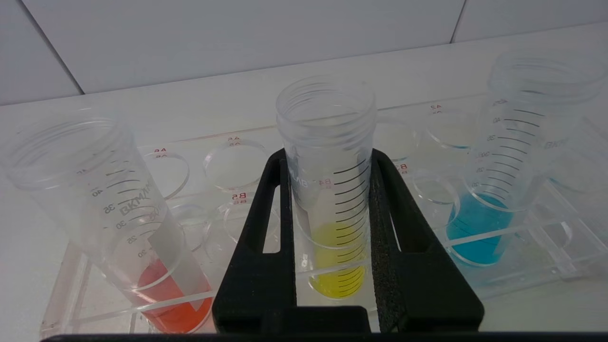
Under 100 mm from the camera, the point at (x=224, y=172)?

No

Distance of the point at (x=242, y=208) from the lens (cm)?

About 21.6 cm

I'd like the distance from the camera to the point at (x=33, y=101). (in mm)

About 308 mm

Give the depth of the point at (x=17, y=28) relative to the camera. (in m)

About 0.257 m

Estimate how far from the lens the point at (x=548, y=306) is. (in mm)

About 168 mm

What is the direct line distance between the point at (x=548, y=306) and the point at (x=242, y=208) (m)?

About 0.191 m

